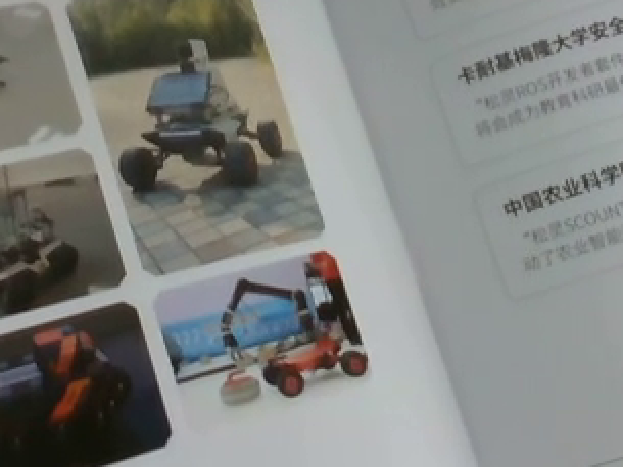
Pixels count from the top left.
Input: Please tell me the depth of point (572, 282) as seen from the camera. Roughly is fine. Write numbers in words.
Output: two hundred fifty-three millimetres
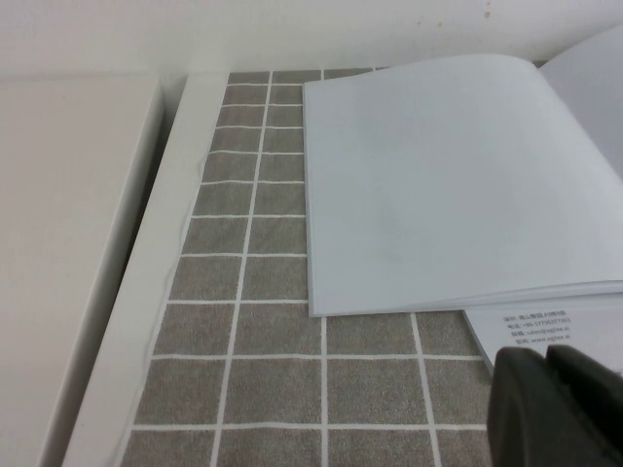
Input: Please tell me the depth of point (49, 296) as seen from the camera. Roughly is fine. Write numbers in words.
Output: three hundred sixty-eight millimetres
